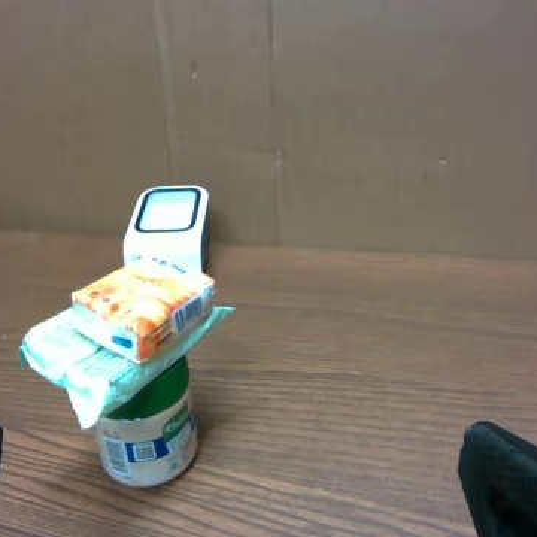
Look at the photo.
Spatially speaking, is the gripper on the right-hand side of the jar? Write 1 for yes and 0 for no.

1

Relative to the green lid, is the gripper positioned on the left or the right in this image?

Right

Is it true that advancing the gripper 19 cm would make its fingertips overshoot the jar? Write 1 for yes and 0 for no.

1

